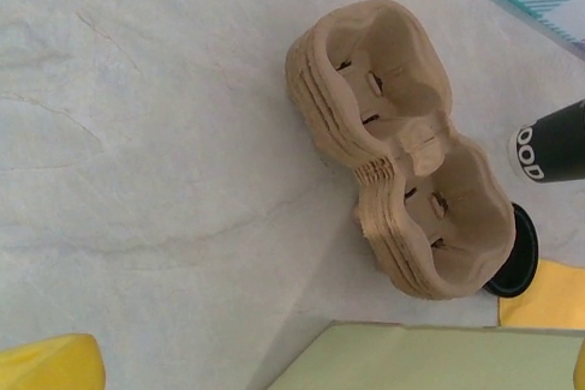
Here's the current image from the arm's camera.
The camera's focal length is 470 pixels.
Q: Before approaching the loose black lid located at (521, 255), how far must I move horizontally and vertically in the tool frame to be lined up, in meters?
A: Move the gripper 0.180 m right and 0.190 m down.
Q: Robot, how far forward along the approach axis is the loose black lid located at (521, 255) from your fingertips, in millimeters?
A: Looks like 310 mm.
